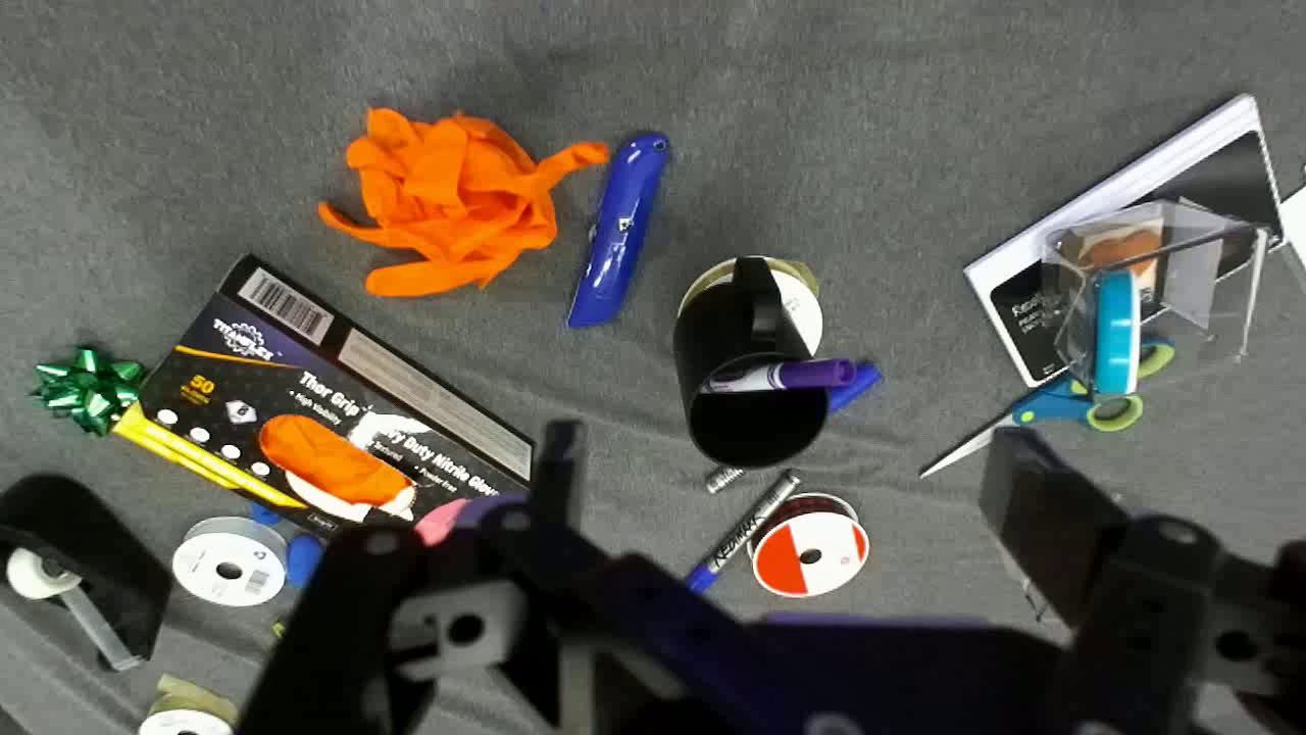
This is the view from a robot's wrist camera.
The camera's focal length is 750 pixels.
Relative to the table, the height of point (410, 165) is 3.7cm.
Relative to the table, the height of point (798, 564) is 1.8cm.
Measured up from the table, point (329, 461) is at 6.1cm.
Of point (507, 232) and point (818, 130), point (818, 130) is lower.
